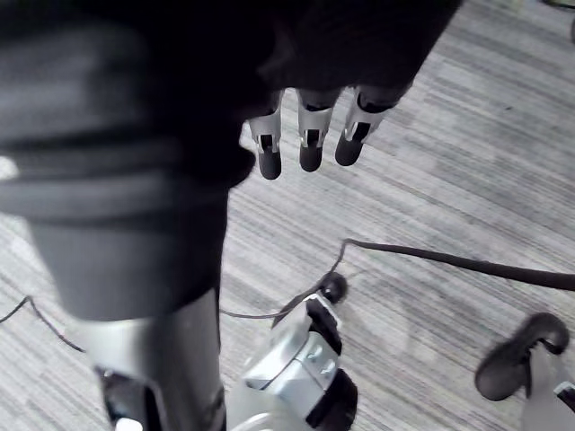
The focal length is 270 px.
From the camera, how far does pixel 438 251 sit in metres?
0.575

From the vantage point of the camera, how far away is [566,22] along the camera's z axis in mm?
612

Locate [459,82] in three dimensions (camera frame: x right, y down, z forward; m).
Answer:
(0.404, -0.320, 0.621)

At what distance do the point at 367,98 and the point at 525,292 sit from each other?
0.662 m

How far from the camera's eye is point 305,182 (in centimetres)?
64.5

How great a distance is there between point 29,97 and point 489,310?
2.306 ft

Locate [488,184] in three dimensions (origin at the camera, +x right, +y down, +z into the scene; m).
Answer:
(0.440, -0.083, 0.581)

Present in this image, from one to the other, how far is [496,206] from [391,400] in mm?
450

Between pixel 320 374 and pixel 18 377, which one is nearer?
pixel 320 374

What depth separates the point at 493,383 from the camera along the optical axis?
0.514 m

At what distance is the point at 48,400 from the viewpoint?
0.635 meters

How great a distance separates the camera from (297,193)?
25.32 inches

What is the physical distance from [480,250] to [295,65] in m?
0.656

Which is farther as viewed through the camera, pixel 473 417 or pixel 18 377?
pixel 18 377

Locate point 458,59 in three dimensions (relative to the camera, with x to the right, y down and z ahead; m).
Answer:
(0.409, -0.377, 0.630)

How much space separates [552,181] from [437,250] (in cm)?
27.8

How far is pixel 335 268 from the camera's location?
599mm

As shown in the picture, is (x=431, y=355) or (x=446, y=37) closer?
(x=431, y=355)

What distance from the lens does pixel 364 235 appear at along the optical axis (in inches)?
23.69

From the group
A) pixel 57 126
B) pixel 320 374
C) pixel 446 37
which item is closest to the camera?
pixel 57 126

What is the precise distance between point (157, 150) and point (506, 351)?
0.705 metres

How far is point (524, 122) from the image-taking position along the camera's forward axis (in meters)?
0.588

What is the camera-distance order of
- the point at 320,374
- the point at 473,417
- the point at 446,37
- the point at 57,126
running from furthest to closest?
the point at 446,37
the point at 473,417
the point at 320,374
the point at 57,126
